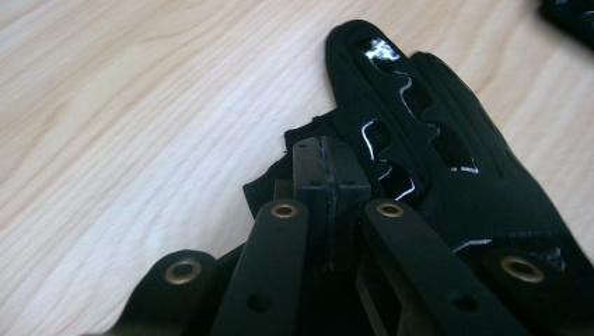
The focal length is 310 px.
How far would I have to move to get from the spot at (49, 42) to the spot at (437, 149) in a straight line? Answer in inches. 7.2
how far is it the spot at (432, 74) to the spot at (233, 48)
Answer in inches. 3.6
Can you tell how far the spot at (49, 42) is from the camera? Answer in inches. 5.7
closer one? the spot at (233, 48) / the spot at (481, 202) spot at (481, 202)
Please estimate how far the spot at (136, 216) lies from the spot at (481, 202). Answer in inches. 5.1
